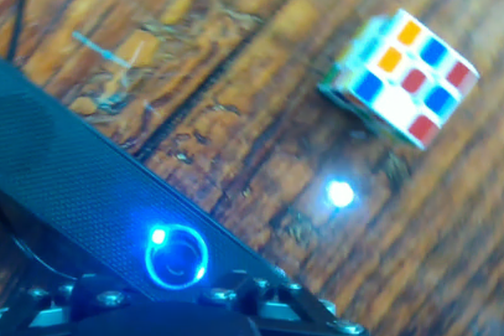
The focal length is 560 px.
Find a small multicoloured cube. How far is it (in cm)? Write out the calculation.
Location: (400, 78)
Edges: (352, 42), (448, 116)
Size in pixels = √((448 − 352)² + (116 − 42)²) = 121 px
Physical size ≈ 7.6 cm
Distance = focal length × physical size / size in pixels = 560 × 7.6 / 121 = 35.2 cm
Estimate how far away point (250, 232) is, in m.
0.38
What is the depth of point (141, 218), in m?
0.32
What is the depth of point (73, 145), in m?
0.31
